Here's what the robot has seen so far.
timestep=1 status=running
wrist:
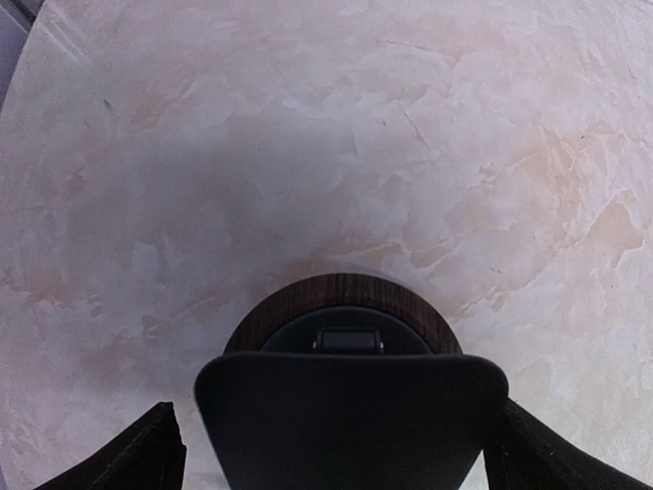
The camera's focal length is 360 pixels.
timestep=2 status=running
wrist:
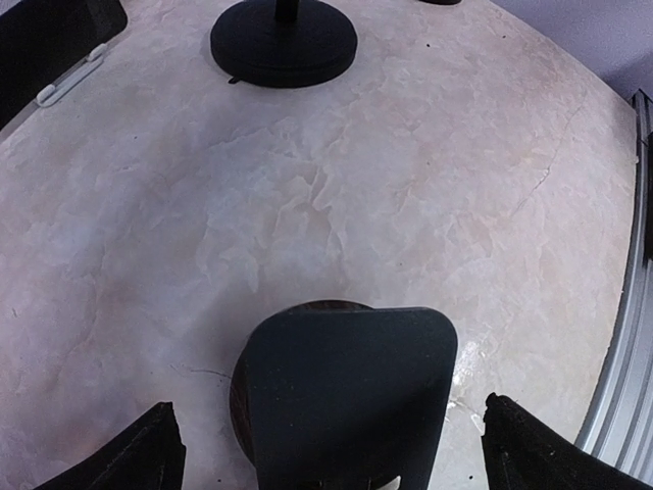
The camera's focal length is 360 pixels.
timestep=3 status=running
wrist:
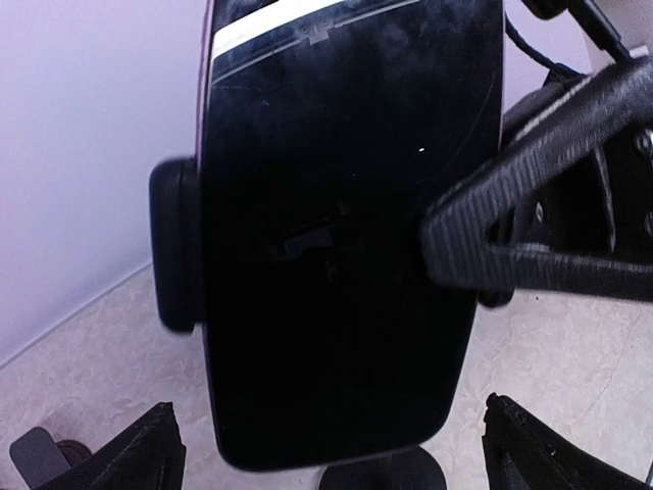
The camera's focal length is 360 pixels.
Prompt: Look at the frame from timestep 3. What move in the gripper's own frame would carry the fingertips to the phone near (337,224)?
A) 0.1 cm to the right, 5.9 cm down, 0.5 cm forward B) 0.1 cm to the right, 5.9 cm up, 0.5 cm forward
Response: B

